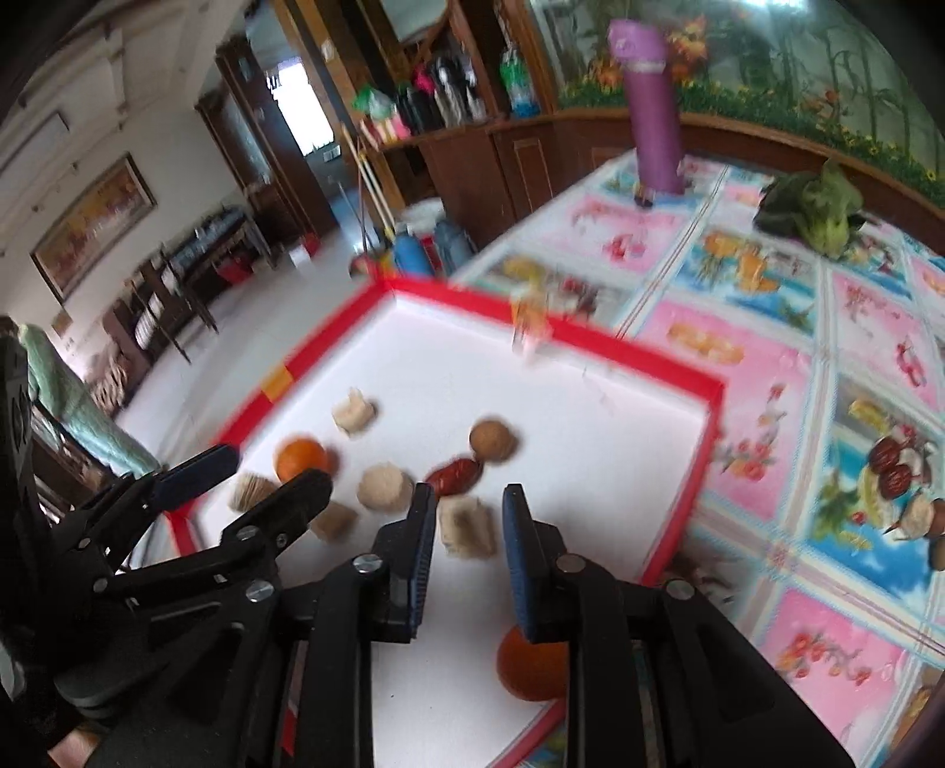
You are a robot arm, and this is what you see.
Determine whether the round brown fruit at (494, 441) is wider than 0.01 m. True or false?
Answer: true
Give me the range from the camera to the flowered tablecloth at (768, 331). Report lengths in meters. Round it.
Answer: roughly 0.19 m
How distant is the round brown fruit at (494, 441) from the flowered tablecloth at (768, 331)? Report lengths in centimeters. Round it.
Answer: roughly 21 cm
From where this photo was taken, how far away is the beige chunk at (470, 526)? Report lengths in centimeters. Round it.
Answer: roughly 15 cm
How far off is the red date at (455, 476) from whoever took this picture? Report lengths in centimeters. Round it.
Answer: roughly 17 cm
